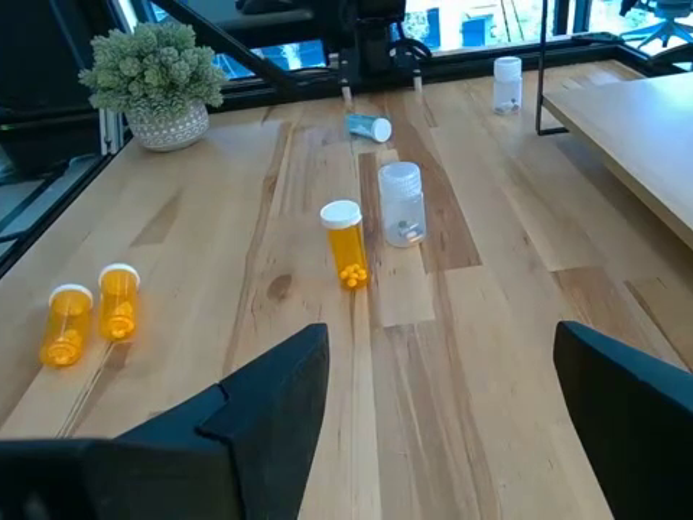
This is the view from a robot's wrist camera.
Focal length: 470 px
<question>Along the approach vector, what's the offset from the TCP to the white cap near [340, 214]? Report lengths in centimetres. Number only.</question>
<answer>20.6</answer>
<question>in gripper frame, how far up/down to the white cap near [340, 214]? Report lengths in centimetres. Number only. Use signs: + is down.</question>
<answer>2.5</answer>
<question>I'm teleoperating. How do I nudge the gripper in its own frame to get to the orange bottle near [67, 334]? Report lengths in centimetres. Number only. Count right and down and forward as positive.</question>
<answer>[-24.0, 10.1, 18.0]</answer>
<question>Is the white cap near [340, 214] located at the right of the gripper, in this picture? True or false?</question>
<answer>False.</answer>
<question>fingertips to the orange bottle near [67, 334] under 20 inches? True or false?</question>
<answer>True.</answer>
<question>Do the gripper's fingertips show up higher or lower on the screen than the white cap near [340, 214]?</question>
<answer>Lower.</answer>
